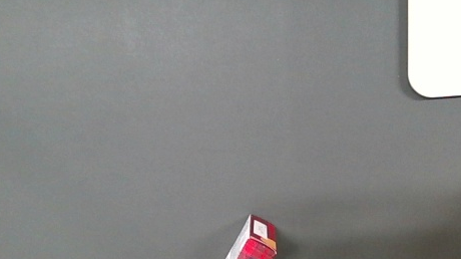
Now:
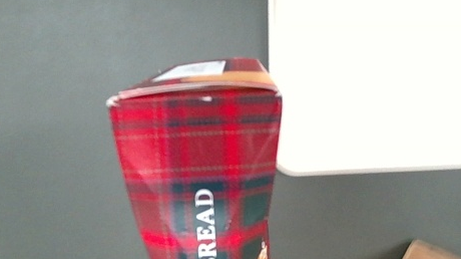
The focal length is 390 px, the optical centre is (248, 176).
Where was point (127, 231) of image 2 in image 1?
[281, 154]
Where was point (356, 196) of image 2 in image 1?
out of view
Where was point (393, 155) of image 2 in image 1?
out of view
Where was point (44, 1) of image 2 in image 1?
out of view
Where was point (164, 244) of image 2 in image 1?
moved
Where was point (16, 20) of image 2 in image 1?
out of view
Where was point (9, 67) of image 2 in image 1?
[194, 12]
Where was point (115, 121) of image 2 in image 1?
moved
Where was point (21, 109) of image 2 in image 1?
[201, 48]
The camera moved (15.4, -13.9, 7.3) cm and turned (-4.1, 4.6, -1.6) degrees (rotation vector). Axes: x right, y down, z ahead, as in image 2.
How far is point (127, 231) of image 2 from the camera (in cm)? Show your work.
In image 1: (281, 154)
Lens distortion: small
With the camera's turn undone = (281, 154) rotated by (4.1, -4.6, 1.6) degrees = (251, 126)
Disparity in x = 251 - 127 = 124 px
Pixels from centre = 251 - 248 = 3 px
Depth = (focal length × move right - pixels from centre × move ahead) / disparity = (390 × 15.4 - 3 × 7.3) / 124 = (6006 - 21.9) / 124 = 5984.1 / 124 = 48.3 cm
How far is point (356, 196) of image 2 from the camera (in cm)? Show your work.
In image 1: out of view, so can't triangulate
Depth ≈ 49.5 cm
